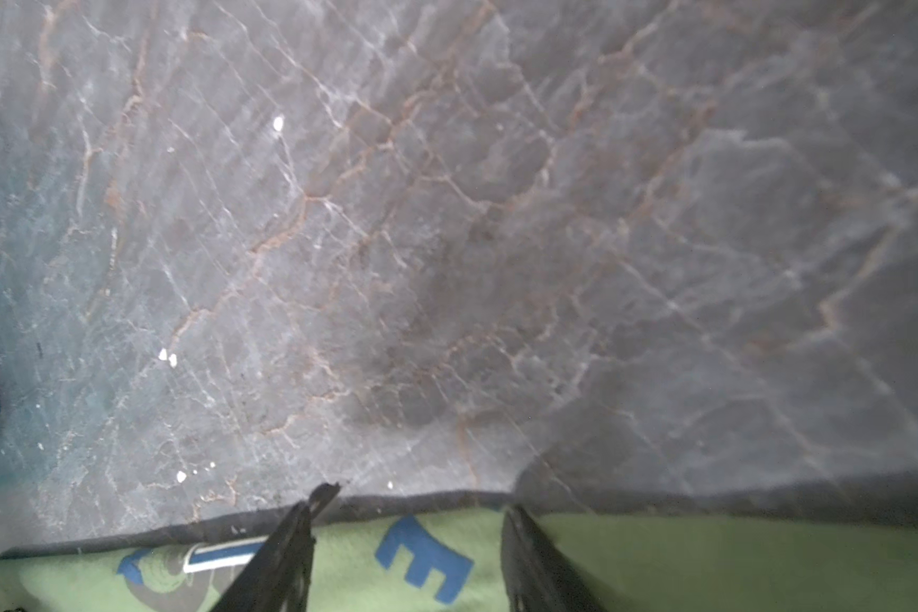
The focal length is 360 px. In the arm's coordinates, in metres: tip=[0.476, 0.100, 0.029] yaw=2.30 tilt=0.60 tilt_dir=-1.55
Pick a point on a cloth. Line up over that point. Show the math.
Cloth: pixel (679, 574)
Where the gripper would land: (427, 491)
Error right in the image ~ 0.062 m
Error up in the image ~ -0.003 m
Image right, in the arm's axes = (cos(yaw), sin(yaw)) = (cos(2.30), sin(2.30)) = (-0.666, 0.746)
Image up, in the arm's axes = (-sin(yaw), cos(yaw)) = (-0.746, -0.666)
Move = error right * image right + error up * image up = 0.062 * (-0.666, 0.746) + (-0.003) * (-0.746, -0.666) = (-0.039, 0.048) m
Goal = tip + move = (0.476, 0.100) + (-0.039, 0.048) = (0.437, 0.148) m
Length of the move = sqrt((-0.039)**2 + 0.048**2) = 0.062 m
Lined up already (within 0.02 m)? 0.062 >= 0.02, so no
